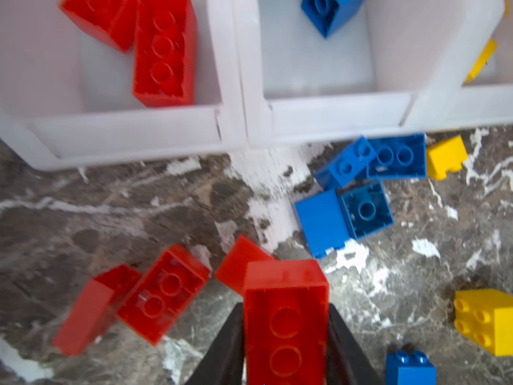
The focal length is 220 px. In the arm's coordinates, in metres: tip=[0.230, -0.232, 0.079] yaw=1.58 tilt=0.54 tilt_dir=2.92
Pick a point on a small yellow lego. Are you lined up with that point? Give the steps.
Small yellow lego: pixel (497, 320)
Where the gripper would land: (281, 317)
Error right in the image ≈ 0.164 m
Error up in the image ≈ -0.034 m
Image right, in the arm's axes = (cos(yaw), sin(yaw)) = (cos(1.58), sin(1.58)) = (-0.009, 1.000)
Image up, in the arm's axes = (-sin(yaw), cos(yaw)) = (-1.000, -0.009)
Move = error right · image right + error up · image up = 0.164 · (-0.009, 1.000) + (-0.034) · (-1.000, -0.009) = (0.033, 0.164) m
New position = tip + move = (0.230, -0.232) + (0.033, 0.164) = (0.263, -0.068) m
Distance to move = √(0.033² + 0.164²) = 0.167 m
Lined up (within 0.02 m)? 0.167 ≥ 0.02, so no
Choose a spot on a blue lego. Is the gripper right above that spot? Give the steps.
Blue lego: pixel (365, 206)
Where the gripper would land: (281, 317)
Error right in the image ≈ 0.070 m
Error up in the image ≈ 0.044 m
Image right, in the arm's axes = (cos(yaw), sin(yaw)) = (cos(1.58), sin(1.58)) = (-0.009, 1.000)
Image up, in the arm's axes = (-sin(yaw), cos(yaw)) = (-1.000, -0.009)
Move = error right · image right + error up · image up = 0.070 · (-0.009, 1.000) + 0.044 · (-1.000, -0.009) = (-0.045, 0.070) m
New position = tip + move = (0.230, -0.232) + (-0.045, 0.070) = (0.185, -0.162) m
Distance to move = √((-0.045)² + 0.070²) = 0.083 m
Lined up (within 0.02 m)? 0.083 ≥ 0.02, so no
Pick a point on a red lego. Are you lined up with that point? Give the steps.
Red lego: pixel (155, 303)
Where the gripper would land: (281, 317)
Error right in the image ≈ -0.073 m
Error up in the image ≈ -0.012 m (measured in the arm's xy plane; from this camera angle, the point appears above the landing spot)
Image right, in the arm's axes = (cos(yaw), sin(yaw)) = (cos(1.58), sin(1.58)) = (-0.009, 1.000)
Image up, in the arm's axes = (-sin(yaw), cos(yaw)) = (-1.000, -0.009)
Move = error right · image right + error up · image up = -0.073 · (-0.009, 1.000) + (-0.012) · (-1.000, -0.009) = (0.013, -0.073) m
New position = tip + move = (0.230, -0.232) + (0.013, -0.073) = (0.243, -0.305) m
Distance to move = √(0.013² + (-0.073)²) = 0.074 m
Lined up (within 0.02 m)? 0.074 ≥ 0.02, so no
